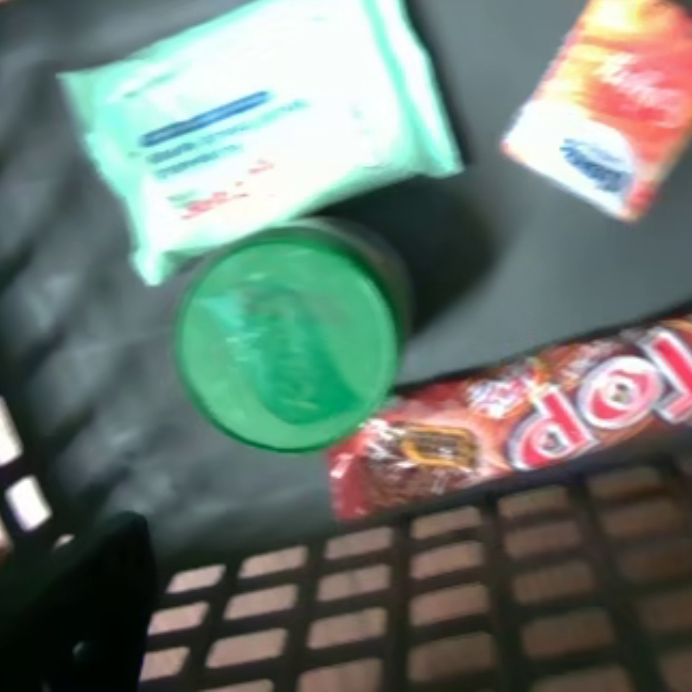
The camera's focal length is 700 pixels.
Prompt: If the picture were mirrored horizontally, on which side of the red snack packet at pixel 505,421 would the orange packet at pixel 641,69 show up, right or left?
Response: left

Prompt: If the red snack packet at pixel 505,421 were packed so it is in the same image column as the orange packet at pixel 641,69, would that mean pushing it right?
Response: yes

